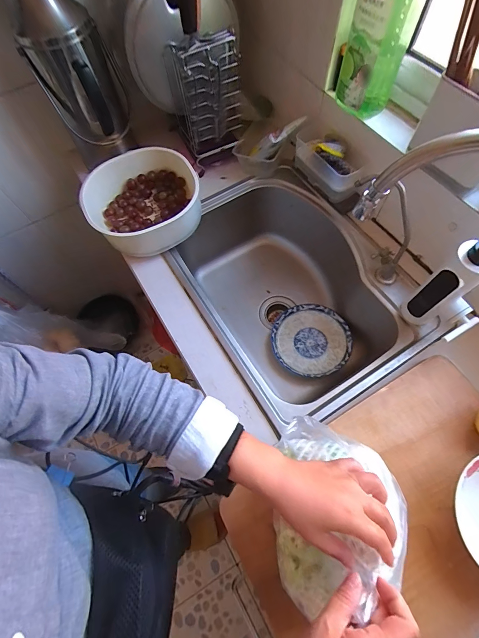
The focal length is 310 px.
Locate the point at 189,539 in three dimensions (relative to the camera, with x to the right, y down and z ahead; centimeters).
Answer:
(-18.0, 80.3, 111.8)

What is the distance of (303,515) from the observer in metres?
0.304

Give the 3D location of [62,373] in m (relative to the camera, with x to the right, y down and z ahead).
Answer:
(-0.156, 0.048, 0.272)

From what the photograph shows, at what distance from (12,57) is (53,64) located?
0.243ft

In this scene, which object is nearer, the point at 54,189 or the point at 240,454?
the point at 240,454

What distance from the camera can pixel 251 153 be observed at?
0.808 m

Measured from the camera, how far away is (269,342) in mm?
810

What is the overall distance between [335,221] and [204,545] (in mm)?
1170

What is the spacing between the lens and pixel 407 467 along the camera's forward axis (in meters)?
0.494

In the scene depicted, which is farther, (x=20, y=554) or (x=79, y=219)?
(x=79, y=219)

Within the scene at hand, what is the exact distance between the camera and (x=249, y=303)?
3.002ft

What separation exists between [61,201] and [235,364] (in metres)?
0.833

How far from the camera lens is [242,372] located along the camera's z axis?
0.599 meters

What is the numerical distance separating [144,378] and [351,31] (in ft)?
2.227

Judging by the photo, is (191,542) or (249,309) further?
(191,542)

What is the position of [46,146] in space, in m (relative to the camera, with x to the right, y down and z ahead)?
(-0.546, -0.491, 0.873)

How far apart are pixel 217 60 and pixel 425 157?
0.516 metres

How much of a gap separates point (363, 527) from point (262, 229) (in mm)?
740

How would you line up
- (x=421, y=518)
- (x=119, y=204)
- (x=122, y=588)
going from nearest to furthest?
(x=122, y=588), (x=421, y=518), (x=119, y=204)

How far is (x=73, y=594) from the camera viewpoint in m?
0.268

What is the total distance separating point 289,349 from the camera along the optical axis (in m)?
0.799

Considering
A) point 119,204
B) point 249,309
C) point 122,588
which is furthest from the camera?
point 249,309

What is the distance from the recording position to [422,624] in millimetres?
417
